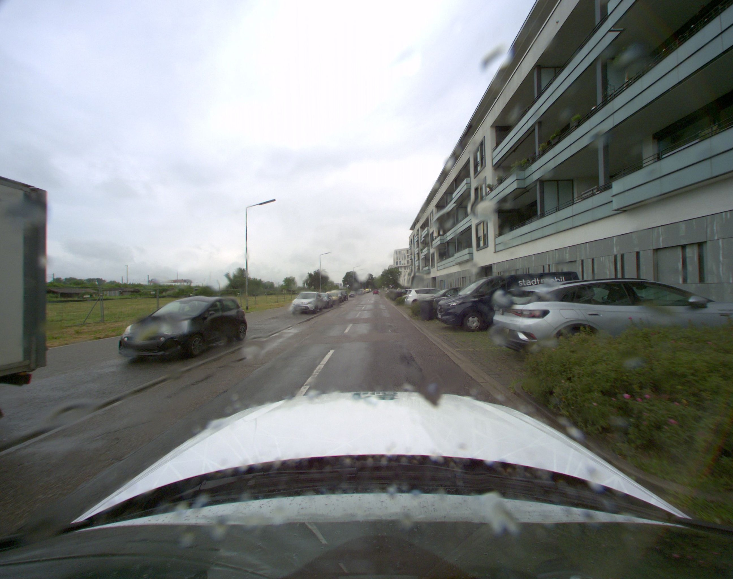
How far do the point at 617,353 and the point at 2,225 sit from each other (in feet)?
22.9

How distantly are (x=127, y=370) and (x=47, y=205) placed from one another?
403 centimetres

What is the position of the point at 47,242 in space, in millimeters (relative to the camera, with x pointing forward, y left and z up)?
(3504, 4143, 566)

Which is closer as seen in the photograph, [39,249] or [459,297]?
[39,249]

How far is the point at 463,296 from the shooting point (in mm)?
9740

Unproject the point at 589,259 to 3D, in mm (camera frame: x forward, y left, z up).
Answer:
(12761, -10121, 1294)

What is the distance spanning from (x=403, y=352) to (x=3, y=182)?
21.6 ft

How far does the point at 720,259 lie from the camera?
7.89 metres

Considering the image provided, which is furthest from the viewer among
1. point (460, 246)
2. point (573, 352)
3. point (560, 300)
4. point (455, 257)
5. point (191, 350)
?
point (460, 246)

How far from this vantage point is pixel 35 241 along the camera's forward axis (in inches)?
134

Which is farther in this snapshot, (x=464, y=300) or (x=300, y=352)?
(x=464, y=300)

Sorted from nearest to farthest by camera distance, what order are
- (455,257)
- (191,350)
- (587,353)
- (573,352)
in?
(587,353)
(573,352)
(191,350)
(455,257)

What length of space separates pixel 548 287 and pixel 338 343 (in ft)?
18.2

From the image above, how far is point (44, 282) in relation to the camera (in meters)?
3.42

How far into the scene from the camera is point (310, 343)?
334 inches

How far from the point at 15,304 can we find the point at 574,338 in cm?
701

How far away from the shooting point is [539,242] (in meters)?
16.6

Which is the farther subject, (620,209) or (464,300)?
(620,209)

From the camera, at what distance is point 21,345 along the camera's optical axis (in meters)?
3.27

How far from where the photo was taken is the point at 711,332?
335 cm

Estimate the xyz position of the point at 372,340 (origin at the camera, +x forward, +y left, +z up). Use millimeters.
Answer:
(8410, -41, -1592)

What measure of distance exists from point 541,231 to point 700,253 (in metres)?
8.13

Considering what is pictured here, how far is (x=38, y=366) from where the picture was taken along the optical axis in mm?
3475
